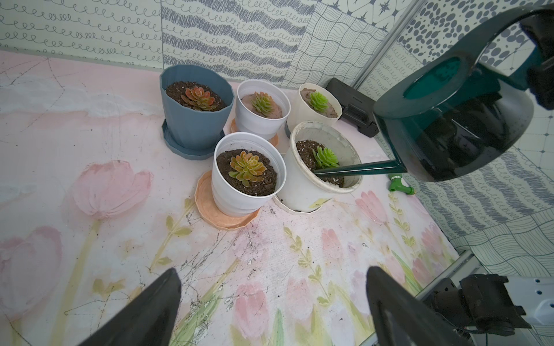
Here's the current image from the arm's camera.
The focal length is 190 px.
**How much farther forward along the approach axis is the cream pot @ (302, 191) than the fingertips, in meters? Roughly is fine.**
0.26 m

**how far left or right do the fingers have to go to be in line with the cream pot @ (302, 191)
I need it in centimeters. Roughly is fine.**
right: 6 cm

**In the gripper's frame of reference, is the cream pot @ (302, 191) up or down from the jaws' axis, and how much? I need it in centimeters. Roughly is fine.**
down: 12 cm

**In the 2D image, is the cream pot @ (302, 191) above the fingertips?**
yes

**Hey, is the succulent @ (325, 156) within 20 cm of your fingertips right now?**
no

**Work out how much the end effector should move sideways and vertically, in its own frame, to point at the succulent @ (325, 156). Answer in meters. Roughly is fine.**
right: 0.11 m and down: 0.08 m

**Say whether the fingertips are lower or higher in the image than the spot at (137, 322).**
higher

